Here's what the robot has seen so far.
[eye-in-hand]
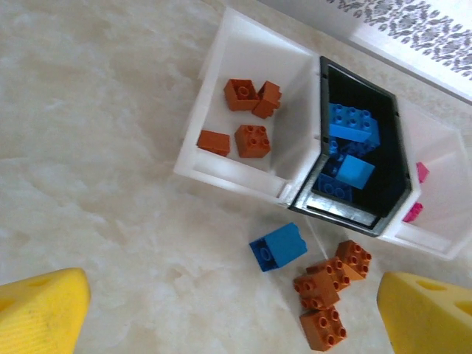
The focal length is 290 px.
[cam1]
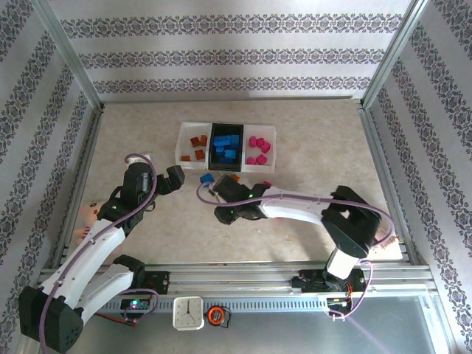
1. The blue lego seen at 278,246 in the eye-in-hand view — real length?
5 cm.
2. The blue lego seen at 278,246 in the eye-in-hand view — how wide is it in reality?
3 cm.
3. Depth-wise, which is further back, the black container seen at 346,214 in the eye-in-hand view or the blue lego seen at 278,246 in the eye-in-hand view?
The black container.
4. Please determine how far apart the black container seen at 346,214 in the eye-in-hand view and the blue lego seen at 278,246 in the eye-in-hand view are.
9 cm.
